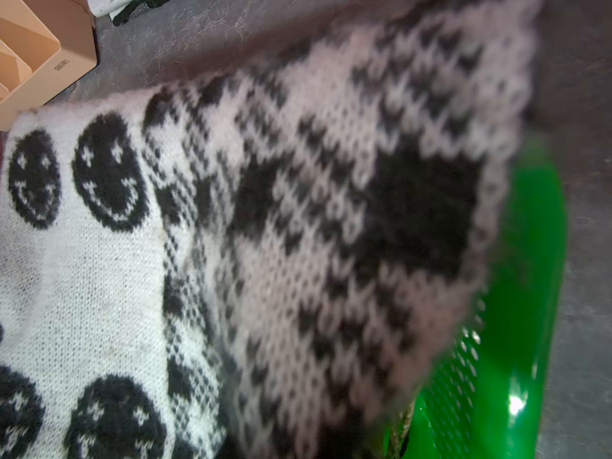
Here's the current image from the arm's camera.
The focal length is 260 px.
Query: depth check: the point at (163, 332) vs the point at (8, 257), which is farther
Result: The point at (8, 257) is more distant.
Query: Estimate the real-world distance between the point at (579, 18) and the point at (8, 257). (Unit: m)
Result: approx 0.401 m
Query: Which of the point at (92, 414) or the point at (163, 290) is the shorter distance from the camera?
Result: The point at (163, 290), it seems.
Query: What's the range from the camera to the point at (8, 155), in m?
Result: Somewhere near 0.173 m.
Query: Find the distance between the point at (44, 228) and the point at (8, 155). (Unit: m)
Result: 0.069 m
